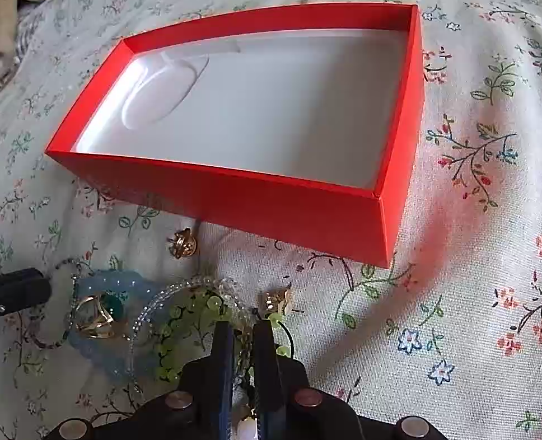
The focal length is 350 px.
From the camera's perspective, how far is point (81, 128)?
17.9 centimetres

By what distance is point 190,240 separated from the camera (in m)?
0.17

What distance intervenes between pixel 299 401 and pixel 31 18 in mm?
884

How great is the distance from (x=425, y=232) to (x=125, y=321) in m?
0.15

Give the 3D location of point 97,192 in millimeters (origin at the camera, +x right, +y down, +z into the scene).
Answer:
(-116, -20, 210)

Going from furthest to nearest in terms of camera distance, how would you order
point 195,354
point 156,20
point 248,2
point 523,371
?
point 156,20 > point 248,2 > point 195,354 > point 523,371

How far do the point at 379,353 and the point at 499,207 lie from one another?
0.08 meters

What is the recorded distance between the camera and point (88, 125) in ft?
0.60

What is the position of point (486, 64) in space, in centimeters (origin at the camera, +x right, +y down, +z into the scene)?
(12.5, -9.1, 15.5)

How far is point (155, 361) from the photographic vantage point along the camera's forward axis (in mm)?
142

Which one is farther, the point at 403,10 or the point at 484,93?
the point at 484,93

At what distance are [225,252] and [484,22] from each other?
0.22 metres

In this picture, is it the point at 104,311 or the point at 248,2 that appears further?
the point at 248,2

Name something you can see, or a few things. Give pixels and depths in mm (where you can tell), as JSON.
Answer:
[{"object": "small gold earring", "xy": [182, 243], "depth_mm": 174}, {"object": "green bracelet", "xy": [187, 319]}, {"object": "pale bead", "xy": [247, 429], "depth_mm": 115}]

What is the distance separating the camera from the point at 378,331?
0.12 meters

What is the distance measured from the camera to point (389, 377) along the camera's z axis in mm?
110

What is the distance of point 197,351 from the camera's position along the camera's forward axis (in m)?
0.14

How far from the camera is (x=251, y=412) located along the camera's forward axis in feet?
0.38
